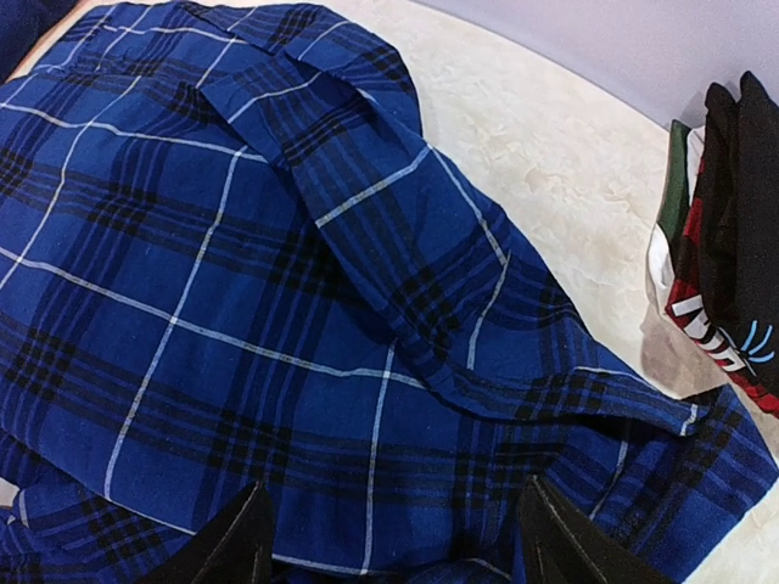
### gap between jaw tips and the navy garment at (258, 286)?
It's 6.0 in.

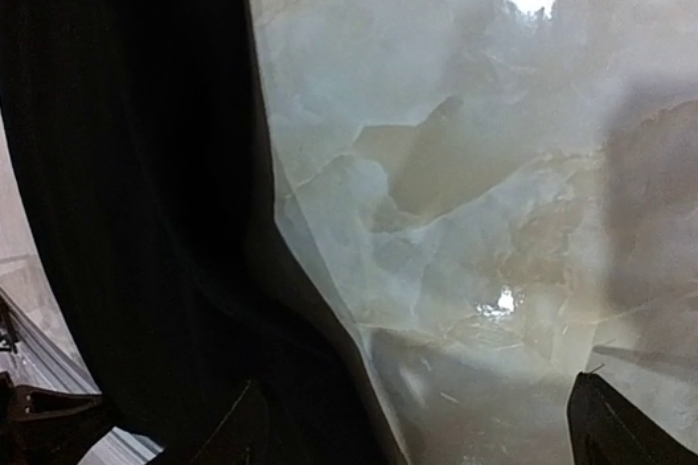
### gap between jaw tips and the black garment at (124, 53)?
It's 5.7 in.

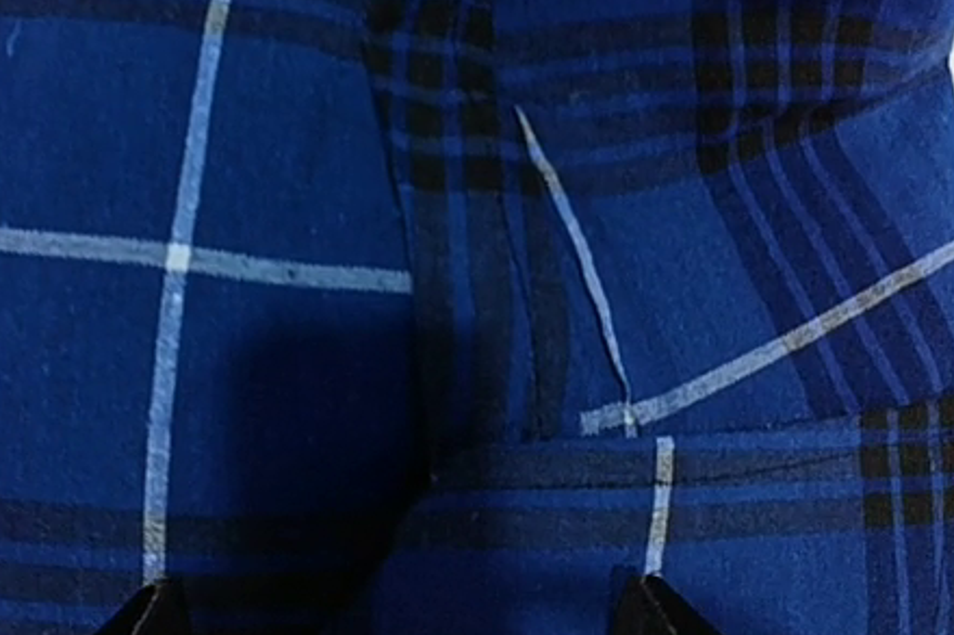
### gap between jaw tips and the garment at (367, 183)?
It's 2.7 in.

